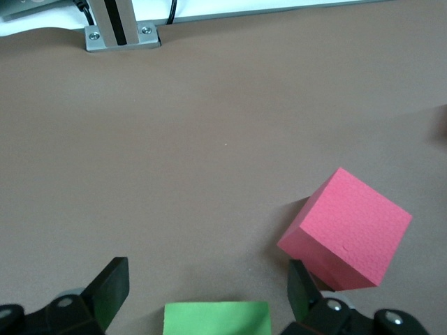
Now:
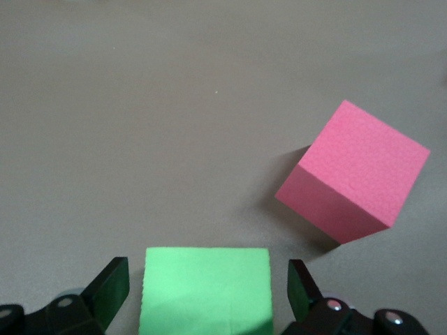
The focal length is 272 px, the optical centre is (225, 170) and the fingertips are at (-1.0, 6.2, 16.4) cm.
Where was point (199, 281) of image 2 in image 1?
out of view
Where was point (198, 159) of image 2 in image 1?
[209, 207]
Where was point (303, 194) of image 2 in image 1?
[303, 248]
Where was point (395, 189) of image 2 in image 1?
[382, 251]
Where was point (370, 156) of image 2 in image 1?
[361, 220]
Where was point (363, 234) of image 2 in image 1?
[354, 287]
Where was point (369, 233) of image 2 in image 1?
[360, 287]
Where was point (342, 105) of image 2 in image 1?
[338, 172]
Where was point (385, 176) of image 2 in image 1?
[373, 239]
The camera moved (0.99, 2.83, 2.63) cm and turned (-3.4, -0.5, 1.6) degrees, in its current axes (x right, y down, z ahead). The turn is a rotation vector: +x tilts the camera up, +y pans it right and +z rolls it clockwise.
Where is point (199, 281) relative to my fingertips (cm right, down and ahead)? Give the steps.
Match in image 1: out of view, so can't triangulate
Depth ≈ 12.5 cm
Right of the camera = (x − centre x) × depth ÷ focal length = (199 − 225) × 12.5 ÷ 272 = -1.2 cm
Down from the camera = (y − centre y) × depth ÷ focal length = (281 − 170) × 12.5 ÷ 272 = 5.1 cm
From the fingertips = (right, down, depth) − fingertips = (-1.2, 5.1, 12.5) − (-1.0, 6.2, 16.4) = (-0.2, -1.1, -3.9) cm
Between the fingers? maybe
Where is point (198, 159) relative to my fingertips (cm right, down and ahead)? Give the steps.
Match in image 1: (209, 207)
Lens distortion: small
Without the rotation = (209, 207) rotated by (3.4, 0.5, -1.6) degrees = (212, 191)
Shift in y = 191 − 159 = 32 px
Pixels from centre = 191 − 170 = 21 px
Depth = (focal length × move down − pixels from centre × move ahead) ÷ shift = (272 × 2.83 − 21 × 2.63) ÷ 32 = (769.76 − 55.23) ÷ 32 = 714.53 ÷ 32 = 22.3 cm
Right of the camera = (x − centre x) × depth ÷ focal length = (198 − 225) × 22.3 ÷ 272 = -2.2 cm
Down from the camera = (y − centre y) × depth ÷ focal length = (159 − 170) × 22.3 ÷ 272 = -0.9 cm
From the fingertips = (right, down, depth) − fingertips = (-2.2, -0.9, 22.3) − (-1.0, 6.2, 16.4) = (-1.2, -7.1, 5.9) cm
Between the fingers? no
